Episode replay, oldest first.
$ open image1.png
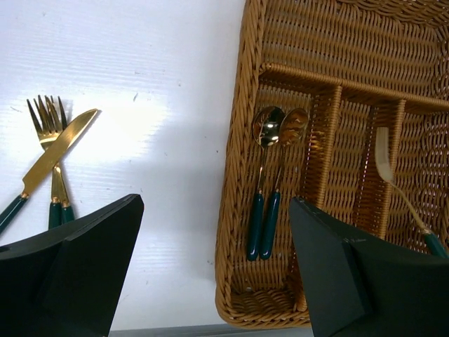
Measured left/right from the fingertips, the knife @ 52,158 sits one hundred seventy-two millimetres to the left.
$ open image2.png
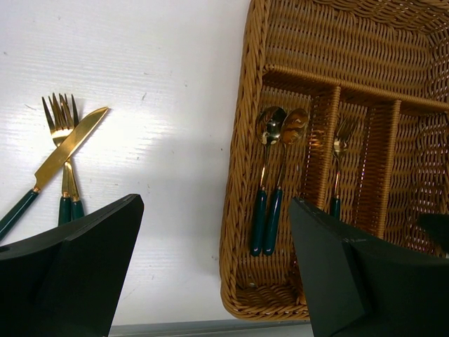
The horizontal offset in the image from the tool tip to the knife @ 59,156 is one hundred seventy millimetres to the left.
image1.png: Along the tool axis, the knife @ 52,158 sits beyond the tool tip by one hundred five millimetres.
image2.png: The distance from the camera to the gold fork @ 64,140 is two hundred ninety millimetres.
